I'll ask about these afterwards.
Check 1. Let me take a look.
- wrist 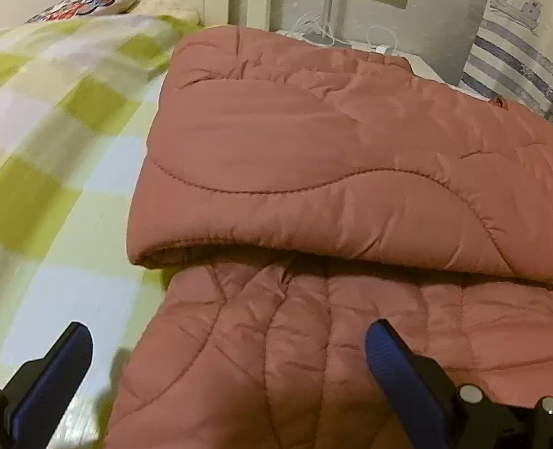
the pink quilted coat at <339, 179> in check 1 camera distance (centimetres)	12.0
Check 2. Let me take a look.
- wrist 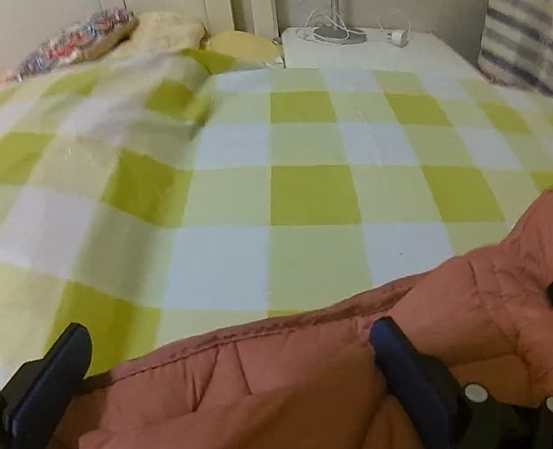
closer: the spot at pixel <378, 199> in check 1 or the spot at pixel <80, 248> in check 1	spot at pixel <378, 199> in check 1
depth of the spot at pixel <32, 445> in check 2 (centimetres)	5.2
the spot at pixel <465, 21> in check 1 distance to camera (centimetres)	87.8
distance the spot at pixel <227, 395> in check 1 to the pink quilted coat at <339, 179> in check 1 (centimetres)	8.2
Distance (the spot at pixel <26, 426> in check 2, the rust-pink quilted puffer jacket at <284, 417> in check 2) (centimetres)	6.9
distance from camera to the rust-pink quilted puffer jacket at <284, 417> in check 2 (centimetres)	8.2
